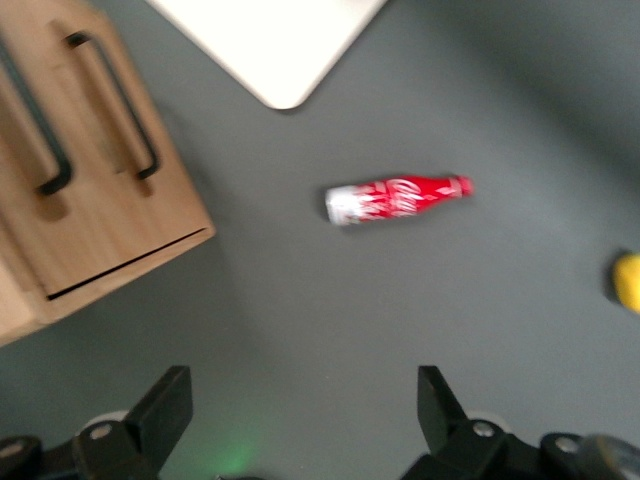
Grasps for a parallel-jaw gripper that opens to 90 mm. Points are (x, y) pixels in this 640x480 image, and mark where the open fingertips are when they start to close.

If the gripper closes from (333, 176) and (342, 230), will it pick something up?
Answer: No

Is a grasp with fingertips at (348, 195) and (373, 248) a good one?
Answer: No

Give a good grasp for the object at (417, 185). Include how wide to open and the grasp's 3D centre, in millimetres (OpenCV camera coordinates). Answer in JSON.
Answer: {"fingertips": [[394, 171], [402, 220]], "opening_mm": 71, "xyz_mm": [104, -63, 546]}

